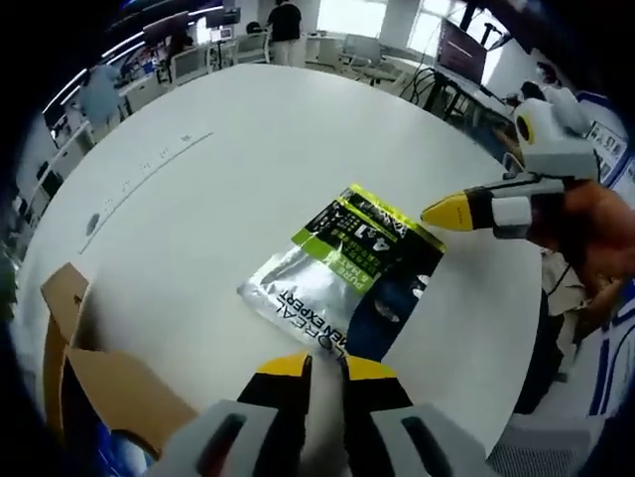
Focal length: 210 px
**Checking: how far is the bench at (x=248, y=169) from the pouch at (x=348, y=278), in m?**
About 0.168 m.

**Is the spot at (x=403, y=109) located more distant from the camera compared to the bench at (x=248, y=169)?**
Yes.

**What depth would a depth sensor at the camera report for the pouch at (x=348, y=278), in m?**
About 0.168 m.

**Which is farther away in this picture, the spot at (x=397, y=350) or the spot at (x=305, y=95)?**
The spot at (x=305, y=95).

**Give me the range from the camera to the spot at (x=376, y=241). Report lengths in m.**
About 0.188 m.

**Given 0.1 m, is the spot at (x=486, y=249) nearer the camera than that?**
No.

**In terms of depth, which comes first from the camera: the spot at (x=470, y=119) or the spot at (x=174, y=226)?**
The spot at (x=174, y=226).

